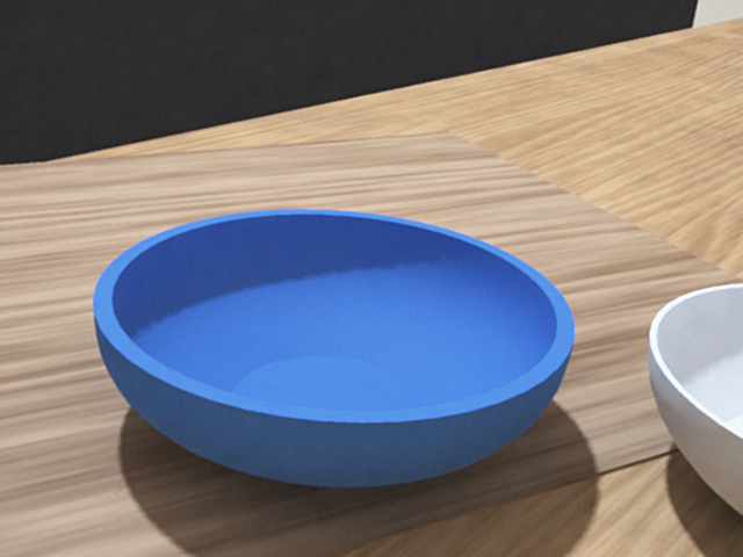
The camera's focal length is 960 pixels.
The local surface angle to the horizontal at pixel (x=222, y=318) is 34 deg.
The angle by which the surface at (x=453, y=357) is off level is 32 deg.
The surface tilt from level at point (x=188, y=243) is 87 deg.
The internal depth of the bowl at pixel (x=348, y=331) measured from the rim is 3.4cm.
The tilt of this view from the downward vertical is 66 deg.
